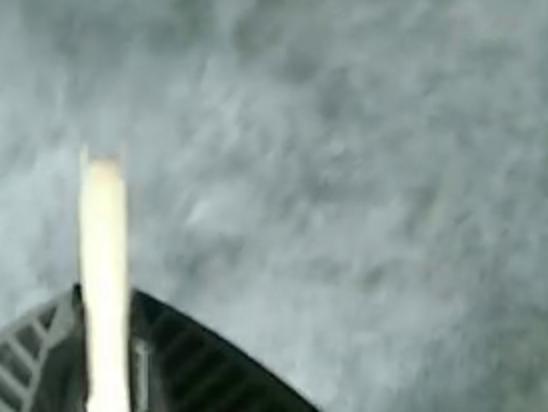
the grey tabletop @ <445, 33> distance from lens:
0.144 m
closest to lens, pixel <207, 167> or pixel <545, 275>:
Pixel <207, 167>
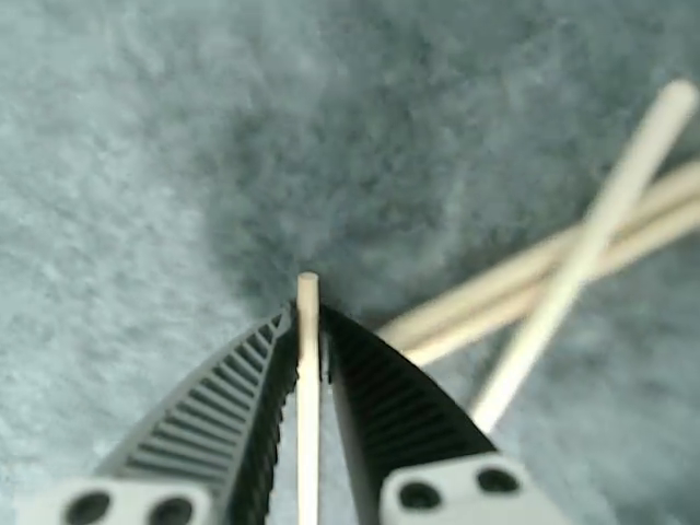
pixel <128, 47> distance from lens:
0.091 m
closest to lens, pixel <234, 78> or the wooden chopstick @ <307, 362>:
Pixel <234, 78>
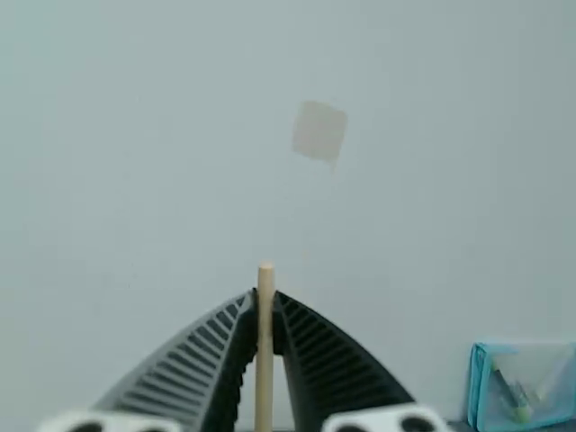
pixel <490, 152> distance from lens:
0.507 m
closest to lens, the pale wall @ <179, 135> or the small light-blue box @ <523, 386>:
The pale wall
